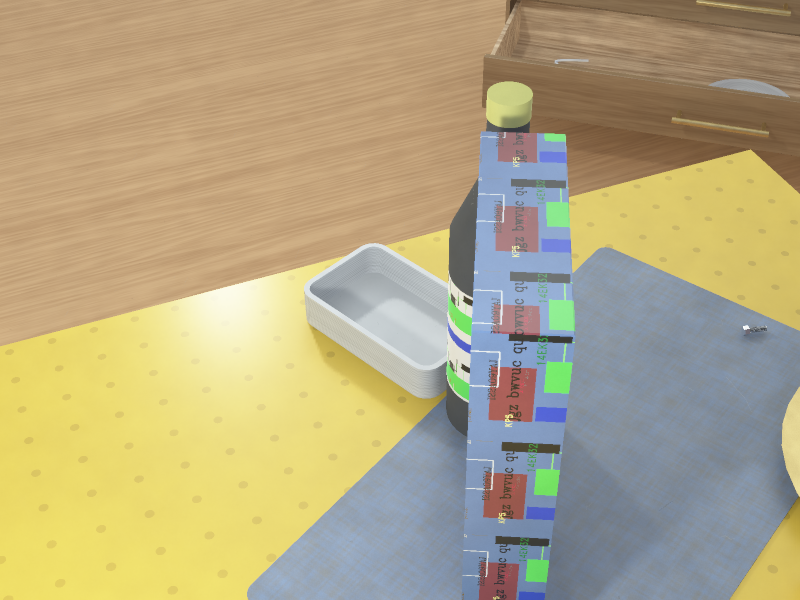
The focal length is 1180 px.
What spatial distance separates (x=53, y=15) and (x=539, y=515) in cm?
241.2

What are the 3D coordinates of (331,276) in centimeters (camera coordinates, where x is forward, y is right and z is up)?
(105.8, -6.2, 2.1)

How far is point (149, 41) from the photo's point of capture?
2.691 m

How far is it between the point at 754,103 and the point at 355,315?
1.247 metres

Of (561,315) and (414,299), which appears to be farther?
(414,299)

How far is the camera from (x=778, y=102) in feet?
6.684

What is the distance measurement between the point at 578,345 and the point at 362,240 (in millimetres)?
1145

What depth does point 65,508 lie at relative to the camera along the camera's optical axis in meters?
0.902

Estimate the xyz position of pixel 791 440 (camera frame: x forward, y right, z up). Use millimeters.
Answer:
(916, 305, -109)

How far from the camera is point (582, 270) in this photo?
110.1cm

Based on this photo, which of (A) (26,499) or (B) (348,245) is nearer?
(A) (26,499)

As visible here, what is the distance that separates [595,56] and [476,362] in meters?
1.847

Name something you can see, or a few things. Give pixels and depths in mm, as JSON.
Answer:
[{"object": "box", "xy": [517, 364], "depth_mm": 620}]

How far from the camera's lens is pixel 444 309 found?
1.053 metres

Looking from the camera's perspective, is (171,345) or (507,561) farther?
(171,345)

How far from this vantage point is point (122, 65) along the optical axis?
2.613 metres

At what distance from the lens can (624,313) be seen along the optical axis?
3.465ft

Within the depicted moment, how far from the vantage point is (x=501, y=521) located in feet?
2.324
